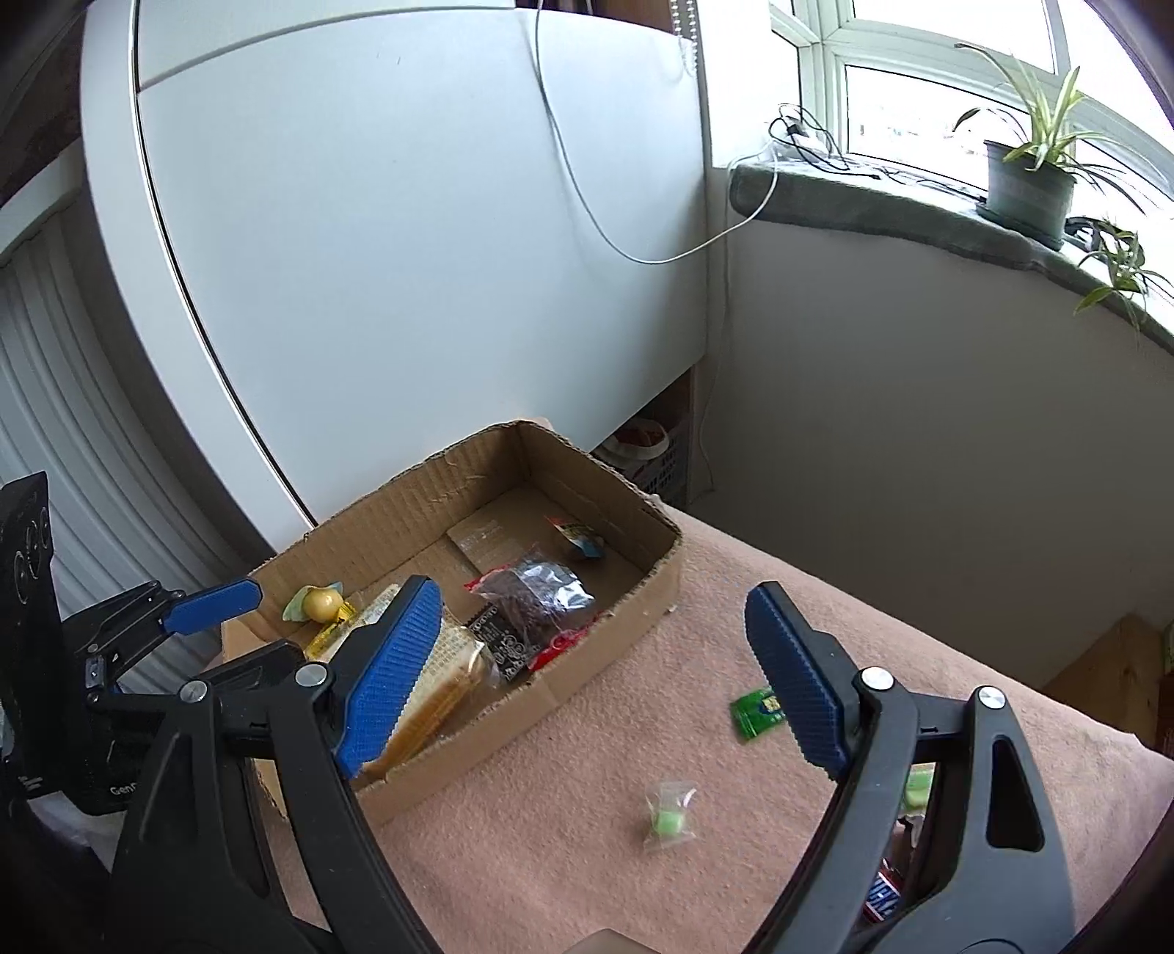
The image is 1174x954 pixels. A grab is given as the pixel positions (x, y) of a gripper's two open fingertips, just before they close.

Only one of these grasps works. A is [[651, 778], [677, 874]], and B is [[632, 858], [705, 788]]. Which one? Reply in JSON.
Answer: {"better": "A", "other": "slips"}

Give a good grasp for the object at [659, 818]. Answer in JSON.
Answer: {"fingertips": [[656, 801], [679, 847]]}

